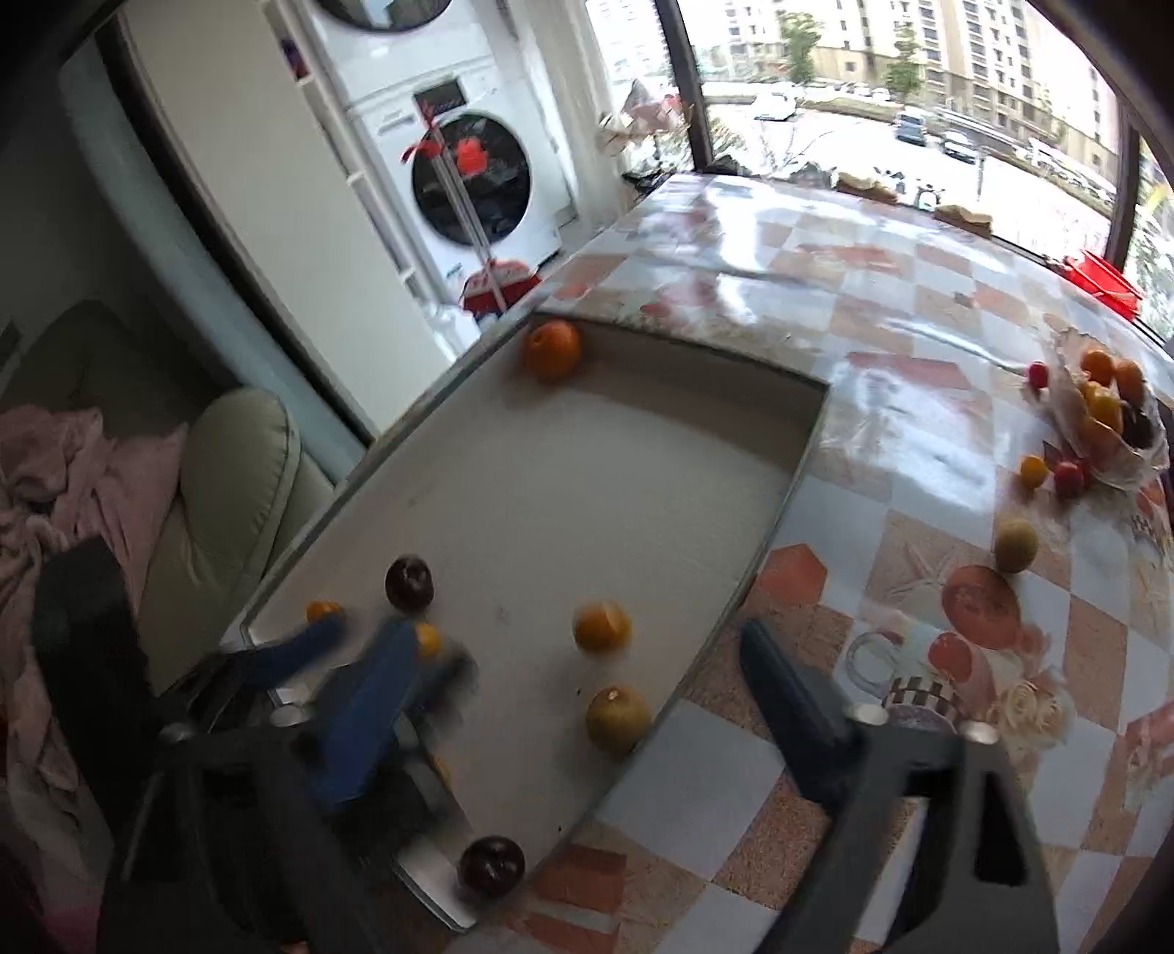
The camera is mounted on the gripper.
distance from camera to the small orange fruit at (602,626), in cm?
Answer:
around 16.7 centimeters
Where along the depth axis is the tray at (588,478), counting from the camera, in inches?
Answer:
around 9.5 inches
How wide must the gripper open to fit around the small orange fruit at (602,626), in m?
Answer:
around 0.023 meters
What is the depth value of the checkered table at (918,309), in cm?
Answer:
around 25.5 centimeters
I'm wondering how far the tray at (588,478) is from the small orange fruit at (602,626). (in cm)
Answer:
around 9.5 centimeters
